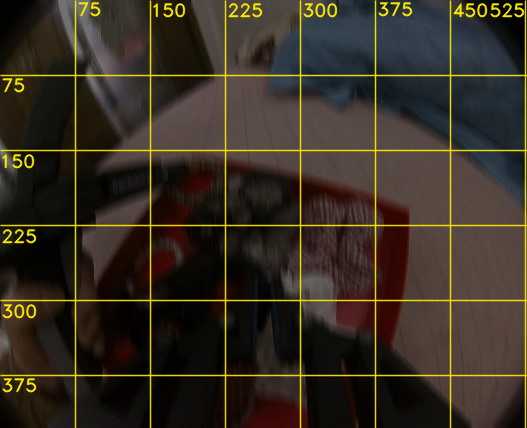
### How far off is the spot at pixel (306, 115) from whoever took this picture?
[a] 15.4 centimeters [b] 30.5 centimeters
[b]

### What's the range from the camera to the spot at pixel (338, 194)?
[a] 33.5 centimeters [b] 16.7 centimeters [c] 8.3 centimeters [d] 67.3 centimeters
[b]

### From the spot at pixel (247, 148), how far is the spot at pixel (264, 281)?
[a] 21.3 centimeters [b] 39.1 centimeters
[a]

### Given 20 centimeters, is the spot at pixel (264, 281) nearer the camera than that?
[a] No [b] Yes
[b]

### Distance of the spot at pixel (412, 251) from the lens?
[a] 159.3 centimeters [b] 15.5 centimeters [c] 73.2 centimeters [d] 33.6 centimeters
[b]

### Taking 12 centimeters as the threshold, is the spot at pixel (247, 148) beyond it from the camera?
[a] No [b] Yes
[b]

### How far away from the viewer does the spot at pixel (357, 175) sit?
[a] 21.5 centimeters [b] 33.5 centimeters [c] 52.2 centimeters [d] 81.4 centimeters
[a]

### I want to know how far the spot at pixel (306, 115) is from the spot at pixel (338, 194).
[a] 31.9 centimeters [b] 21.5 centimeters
[b]

